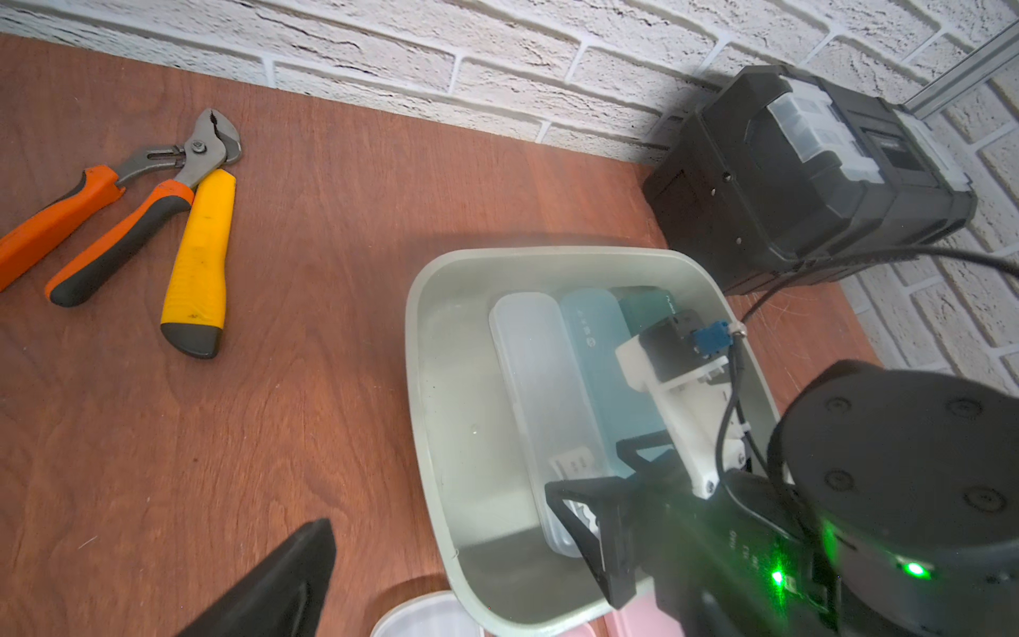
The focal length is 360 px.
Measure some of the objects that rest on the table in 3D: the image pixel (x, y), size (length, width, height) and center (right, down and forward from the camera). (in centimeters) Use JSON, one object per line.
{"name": "yellow utility knife", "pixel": [192, 319], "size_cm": [15.0, 3.5, 1.8], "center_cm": [-23.0, -4.3, 27.1]}

